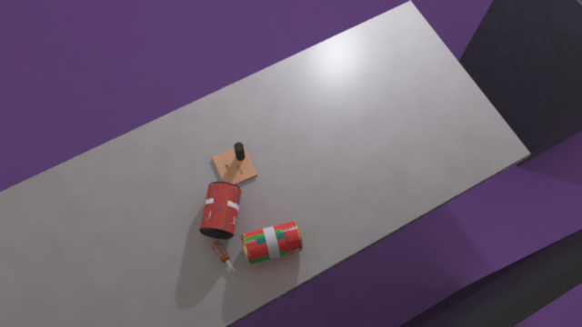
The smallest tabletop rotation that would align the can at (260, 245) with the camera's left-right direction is 15°.
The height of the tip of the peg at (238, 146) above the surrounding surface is 6 centimeters.
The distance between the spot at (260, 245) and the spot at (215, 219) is 11 centimeters.
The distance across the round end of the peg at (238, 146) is 2 centimeters.
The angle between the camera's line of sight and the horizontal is 68°.
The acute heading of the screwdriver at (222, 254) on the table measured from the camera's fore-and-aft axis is 42°.
